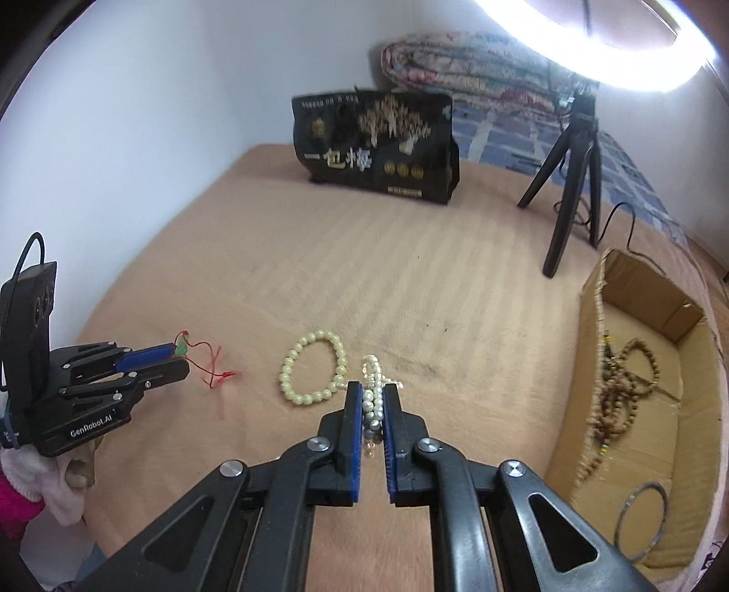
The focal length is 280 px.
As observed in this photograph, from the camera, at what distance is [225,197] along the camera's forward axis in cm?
42.0

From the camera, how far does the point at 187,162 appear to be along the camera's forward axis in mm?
401

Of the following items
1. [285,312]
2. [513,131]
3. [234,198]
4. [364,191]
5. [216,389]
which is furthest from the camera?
[513,131]

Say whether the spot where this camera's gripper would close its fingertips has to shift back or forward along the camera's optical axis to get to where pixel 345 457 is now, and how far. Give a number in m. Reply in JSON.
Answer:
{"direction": "back", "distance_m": 0.056}

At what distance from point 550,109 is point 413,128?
814 millimetres

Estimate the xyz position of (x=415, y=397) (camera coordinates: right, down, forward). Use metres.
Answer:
(0.035, 0.059, 0.195)

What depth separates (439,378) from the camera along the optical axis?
0.659ft

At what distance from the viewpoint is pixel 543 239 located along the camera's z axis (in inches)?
11.08

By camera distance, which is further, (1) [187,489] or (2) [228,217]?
(2) [228,217]

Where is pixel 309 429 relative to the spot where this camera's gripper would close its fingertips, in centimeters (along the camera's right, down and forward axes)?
(-4.3, 4.5, 6.0)

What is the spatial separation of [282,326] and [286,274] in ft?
0.219

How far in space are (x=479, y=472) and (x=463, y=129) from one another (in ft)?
2.413

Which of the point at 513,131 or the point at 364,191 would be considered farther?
the point at 513,131

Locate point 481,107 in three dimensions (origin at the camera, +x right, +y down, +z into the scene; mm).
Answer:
(403, -738, 720)

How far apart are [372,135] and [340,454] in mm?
356

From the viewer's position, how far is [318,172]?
0.381 meters

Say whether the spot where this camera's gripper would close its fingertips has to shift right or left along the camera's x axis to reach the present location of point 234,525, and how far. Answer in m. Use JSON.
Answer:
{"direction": "left", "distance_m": 0.033}

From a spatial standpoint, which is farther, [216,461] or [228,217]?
[228,217]

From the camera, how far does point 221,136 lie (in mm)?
440

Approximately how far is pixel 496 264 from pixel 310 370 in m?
0.208

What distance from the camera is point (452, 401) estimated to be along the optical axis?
189 millimetres

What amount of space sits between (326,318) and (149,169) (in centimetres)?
45.1

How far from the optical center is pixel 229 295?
277 millimetres

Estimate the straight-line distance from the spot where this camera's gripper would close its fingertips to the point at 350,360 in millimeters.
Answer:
90

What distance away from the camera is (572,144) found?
0.589ft

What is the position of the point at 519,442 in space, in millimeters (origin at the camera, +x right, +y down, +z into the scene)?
(108, 89, 162)

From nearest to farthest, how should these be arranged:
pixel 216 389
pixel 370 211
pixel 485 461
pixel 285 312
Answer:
pixel 485 461
pixel 216 389
pixel 285 312
pixel 370 211
